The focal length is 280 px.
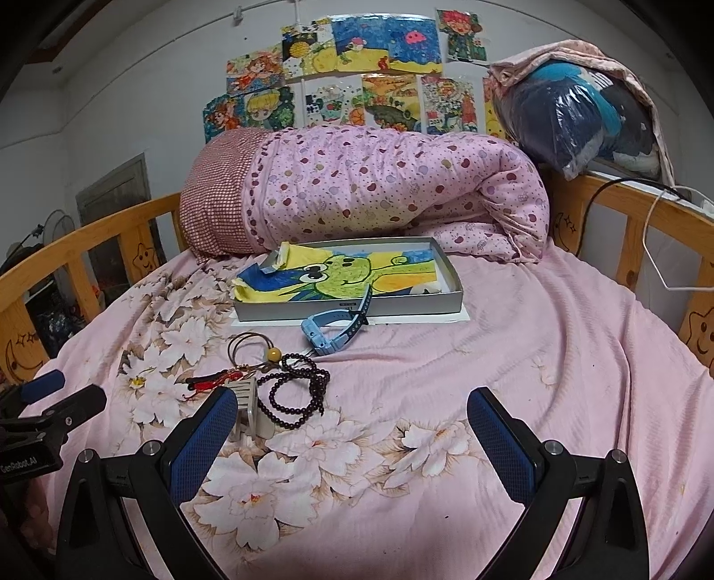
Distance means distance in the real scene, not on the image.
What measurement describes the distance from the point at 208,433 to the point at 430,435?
190 mm

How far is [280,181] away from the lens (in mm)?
571

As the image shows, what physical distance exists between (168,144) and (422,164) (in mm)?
1448

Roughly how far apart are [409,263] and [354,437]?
0.388 metres

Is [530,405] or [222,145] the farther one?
[222,145]

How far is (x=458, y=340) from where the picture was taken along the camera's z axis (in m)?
0.317

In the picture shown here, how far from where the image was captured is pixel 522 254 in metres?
0.469

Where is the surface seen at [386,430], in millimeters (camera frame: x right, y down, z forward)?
(30, 104, 223)

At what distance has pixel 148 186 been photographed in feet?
3.842

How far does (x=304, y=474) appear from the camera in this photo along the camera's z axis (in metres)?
0.189

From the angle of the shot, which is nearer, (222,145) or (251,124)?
(222,145)

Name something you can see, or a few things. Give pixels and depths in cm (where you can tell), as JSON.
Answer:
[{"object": "pink bedsheet", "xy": [513, 357], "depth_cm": 26.7}, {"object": "pink quilt", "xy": [379, 188], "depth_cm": 49.8}, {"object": "watch", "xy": [333, 330]}, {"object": "beads", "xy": [295, 388], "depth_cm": 28.3}]

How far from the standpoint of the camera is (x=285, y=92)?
0.952m

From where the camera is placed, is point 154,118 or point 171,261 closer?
point 171,261

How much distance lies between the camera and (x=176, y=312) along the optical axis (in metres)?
0.437

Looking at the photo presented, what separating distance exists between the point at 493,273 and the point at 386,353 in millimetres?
293

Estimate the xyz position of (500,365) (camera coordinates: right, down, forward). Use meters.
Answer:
(0.160, 0.058, 0.262)

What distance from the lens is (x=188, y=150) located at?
108.5 centimetres
